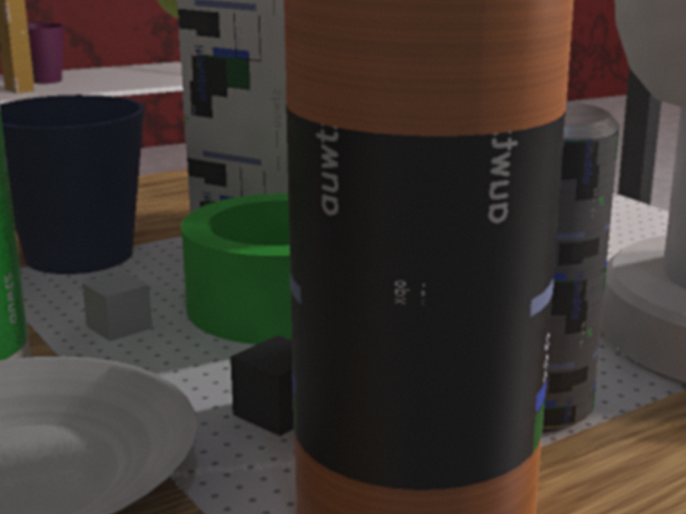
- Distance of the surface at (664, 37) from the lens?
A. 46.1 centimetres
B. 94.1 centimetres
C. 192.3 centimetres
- A. 46.1 centimetres
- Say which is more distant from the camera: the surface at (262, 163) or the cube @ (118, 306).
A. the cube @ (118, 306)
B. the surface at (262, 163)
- B. the surface at (262, 163)
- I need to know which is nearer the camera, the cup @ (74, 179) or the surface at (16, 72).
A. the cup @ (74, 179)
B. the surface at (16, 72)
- A. the cup @ (74, 179)
